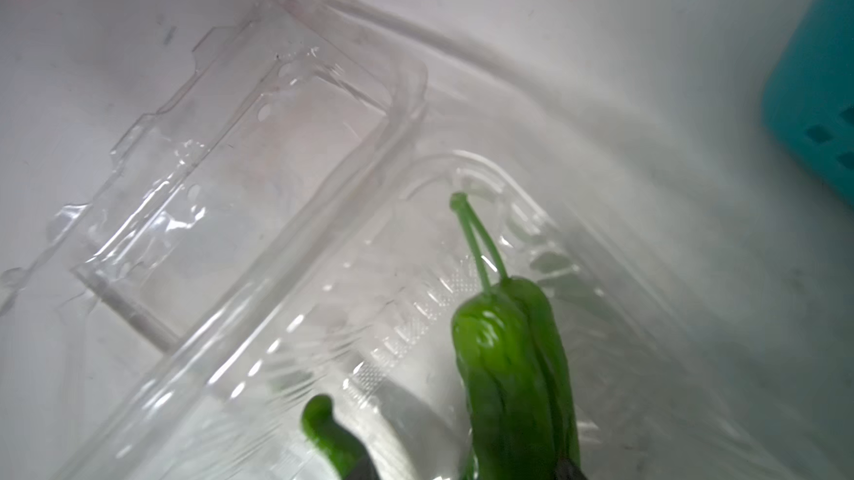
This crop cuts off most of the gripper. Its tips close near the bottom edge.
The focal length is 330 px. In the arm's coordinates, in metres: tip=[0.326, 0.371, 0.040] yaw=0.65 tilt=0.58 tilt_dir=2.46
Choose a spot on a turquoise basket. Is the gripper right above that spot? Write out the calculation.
Turquoise basket: pixel (850, 92)
Spot straight below the gripper: (477, 443)
Offset right in the image ~ 0.096 m
Offset up in the image ~ 0.094 m
Image right, in the arm's axes = (cos(yaw), sin(yaw)) = (cos(0.65), sin(0.65)) = (0.796, 0.605)
Image up, in the arm's axes = (-sin(yaw), cos(yaw)) = (-0.605, 0.796)
Move = offset right * image right + offset up * image up = 0.096 * (0.796, 0.605) + 0.094 * (-0.605, 0.796) = (0.020, 0.133) m
Goal = tip + move = (0.326, 0.371) + (0.020, 0.133) = (0.346, 0.504) m
Distance to move = sqrt(0.020**2 + 0.133**2) = 0.134 m
Lined up (within 0.02 m)? 0.134 >= 0.02, so no
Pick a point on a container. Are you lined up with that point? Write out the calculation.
Container: pixel (264, 248)
Spot straight below the gripper: (477, 443)
Offset right in the image ~ -0.089 m
Offset up in the image ~ 0.069 m
Image right, in the arm's axes = (cos(yaw), sin(yaw)) = (cos(0.65), sin(0.65)) = (0.796, 0.605)
Image up, in the arm's axes = (-sin(yaw), cos(yaw)) = (-0.605, 0.796)
Move = offset right * image right + offset up * image up = -0.089 * (0.796, 0.605) + 0.069 * (-0.605, 0.796) = (-0.113, 0.001) m
Goal = tip + move = (0.326, 0.371) + (-0.113, 0.001) = (0.213, 0.372) m
Distance to move = sqrt((-0.113)**2 + 0.001**2) = 0.113 m
Lined up (within 0.02 m)? 0.113 >= 0.02, so no
